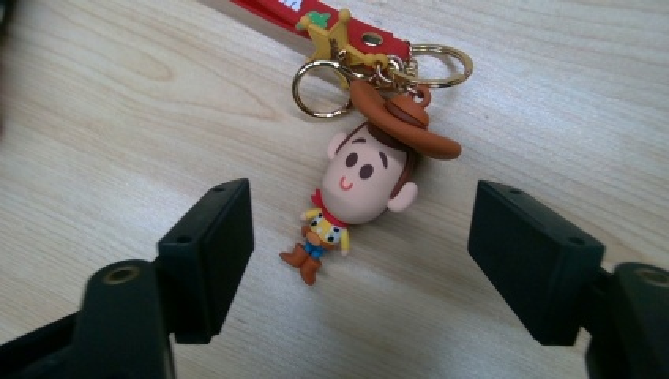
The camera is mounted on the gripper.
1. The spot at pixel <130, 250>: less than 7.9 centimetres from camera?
No
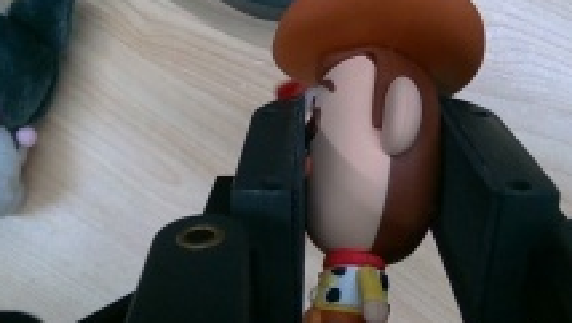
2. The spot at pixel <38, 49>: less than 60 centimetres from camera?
Yes
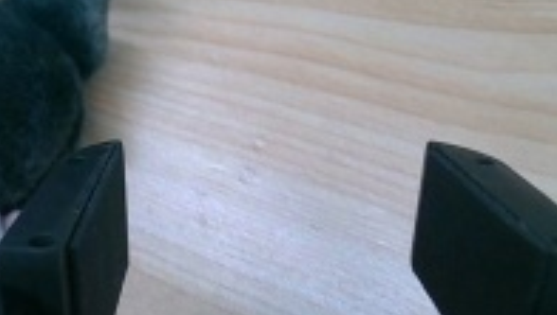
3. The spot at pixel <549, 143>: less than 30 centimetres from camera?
Yes
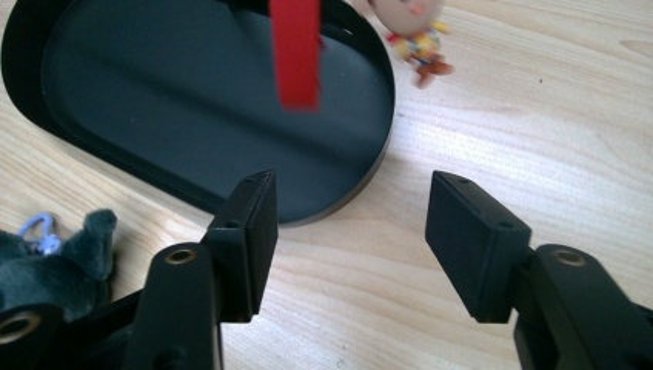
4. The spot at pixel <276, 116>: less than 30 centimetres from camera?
Yes
